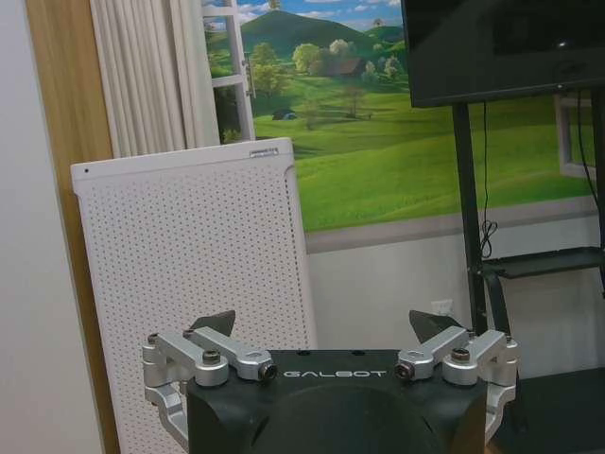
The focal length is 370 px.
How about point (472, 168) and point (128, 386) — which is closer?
point (128, 386)

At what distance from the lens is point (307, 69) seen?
1.405 metres

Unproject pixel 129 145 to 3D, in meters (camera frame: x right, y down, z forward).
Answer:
(-0.597, -0.290, 1.266)

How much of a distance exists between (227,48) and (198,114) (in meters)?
0.329

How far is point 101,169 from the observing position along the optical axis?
35.65 inches

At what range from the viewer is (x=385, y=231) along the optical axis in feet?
4.777

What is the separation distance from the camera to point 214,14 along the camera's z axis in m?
1.387

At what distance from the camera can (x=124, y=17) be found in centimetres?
124.0

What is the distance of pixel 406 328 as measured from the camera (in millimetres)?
1488

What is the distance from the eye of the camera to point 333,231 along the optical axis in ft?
4.771

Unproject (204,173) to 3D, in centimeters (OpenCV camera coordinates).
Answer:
(-24.2, -13.9, 91.3)

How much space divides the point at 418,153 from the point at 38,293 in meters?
1.311

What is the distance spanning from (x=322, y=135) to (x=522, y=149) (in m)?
0.778

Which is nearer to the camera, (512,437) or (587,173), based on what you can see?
(512,437)

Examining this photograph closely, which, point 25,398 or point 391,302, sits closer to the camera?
point 25,398

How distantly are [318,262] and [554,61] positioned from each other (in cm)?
103.7

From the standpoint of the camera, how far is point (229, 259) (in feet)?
3.056

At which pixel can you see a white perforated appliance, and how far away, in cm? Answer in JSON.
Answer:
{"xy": [188, 285], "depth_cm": 93.5}
